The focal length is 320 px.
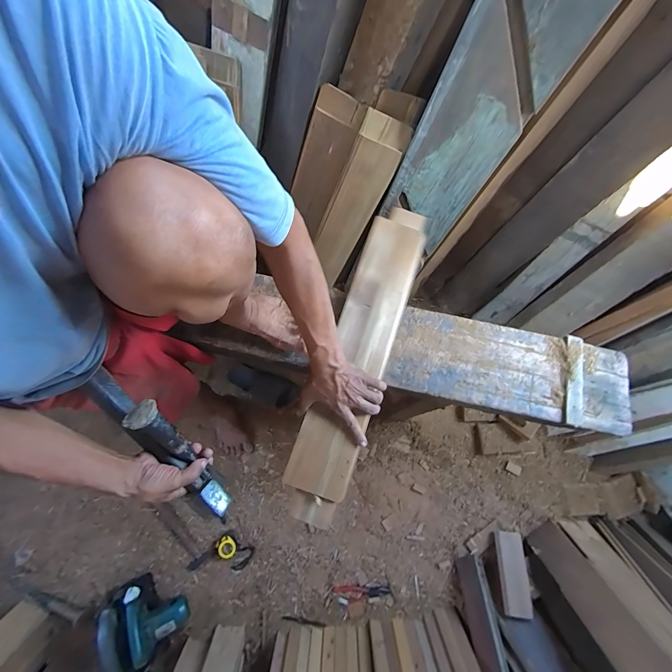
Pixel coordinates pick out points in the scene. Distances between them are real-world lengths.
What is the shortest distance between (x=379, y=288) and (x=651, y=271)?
2.195 feet

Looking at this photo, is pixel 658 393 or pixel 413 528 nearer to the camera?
pixel 658 393

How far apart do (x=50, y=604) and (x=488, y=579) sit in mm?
1435

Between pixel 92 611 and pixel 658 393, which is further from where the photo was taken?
pixel 92 611

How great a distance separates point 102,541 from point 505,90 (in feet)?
5.505

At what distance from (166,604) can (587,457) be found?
1462mm

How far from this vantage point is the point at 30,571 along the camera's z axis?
1.087 meters

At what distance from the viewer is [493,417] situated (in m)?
1.175

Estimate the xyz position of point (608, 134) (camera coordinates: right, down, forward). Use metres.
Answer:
(0.544, -0.403, 0.645)

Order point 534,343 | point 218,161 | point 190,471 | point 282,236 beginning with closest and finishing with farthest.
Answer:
1. point 218,161
2. point 282,236
3. point 190,471
4. point 534,343

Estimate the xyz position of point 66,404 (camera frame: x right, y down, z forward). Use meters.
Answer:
(-0.481, 0.123, 0.577)

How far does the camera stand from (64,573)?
3.570 feet

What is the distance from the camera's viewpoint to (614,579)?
906 millimetres

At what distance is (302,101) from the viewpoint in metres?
0.740

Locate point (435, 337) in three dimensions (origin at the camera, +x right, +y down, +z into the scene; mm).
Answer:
(215, 3, 701)

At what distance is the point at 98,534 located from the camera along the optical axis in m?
1.101

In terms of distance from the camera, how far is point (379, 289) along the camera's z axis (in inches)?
26.74

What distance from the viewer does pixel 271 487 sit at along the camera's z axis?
1.161 m

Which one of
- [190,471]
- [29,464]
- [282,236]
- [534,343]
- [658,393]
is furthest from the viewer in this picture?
[658,393]

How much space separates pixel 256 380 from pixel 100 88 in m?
1.093

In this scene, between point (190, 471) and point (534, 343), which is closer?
point (190, 471)

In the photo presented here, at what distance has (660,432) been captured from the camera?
944 millimetres

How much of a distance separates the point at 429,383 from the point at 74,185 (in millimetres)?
624
